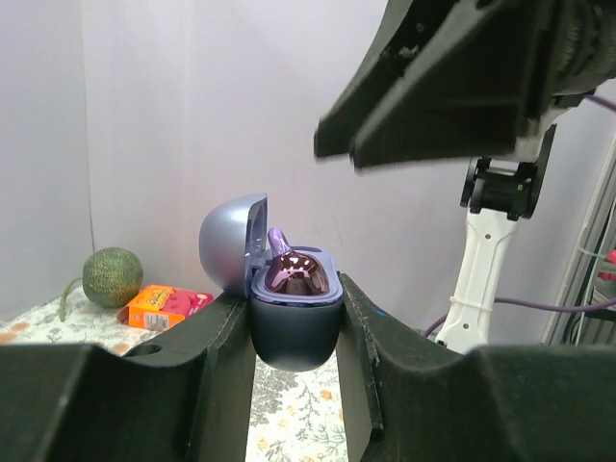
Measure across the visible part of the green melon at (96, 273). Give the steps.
True span ≈ 10.7 cm
Edge pixels: (92, 255), (104, 307)
Apparent span = sqrt((104 - 92)^2 + (307 - 255)^2) = 53 px
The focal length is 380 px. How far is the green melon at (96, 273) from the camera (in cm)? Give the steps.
Depth = focal length * true span / apparent span = 380 * 10.7 / 53 = 76.7 cm
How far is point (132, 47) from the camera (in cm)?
76.3
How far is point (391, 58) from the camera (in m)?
0.173
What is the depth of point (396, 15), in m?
0.177
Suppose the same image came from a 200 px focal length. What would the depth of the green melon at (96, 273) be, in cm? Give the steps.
Depth = focal length * true span / apparent span = 200 * 10.7 / 53 = 40.4 cm
